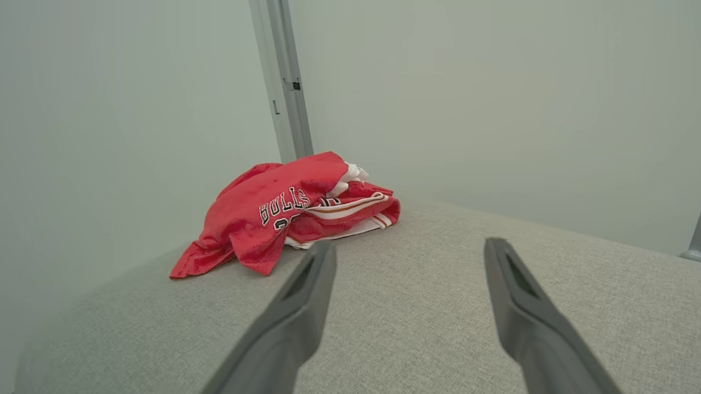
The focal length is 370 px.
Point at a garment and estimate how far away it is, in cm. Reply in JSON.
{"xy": [283, 210], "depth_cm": 40.2}
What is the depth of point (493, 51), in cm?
70.6
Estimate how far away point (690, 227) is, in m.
0.614
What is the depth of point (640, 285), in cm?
34.6
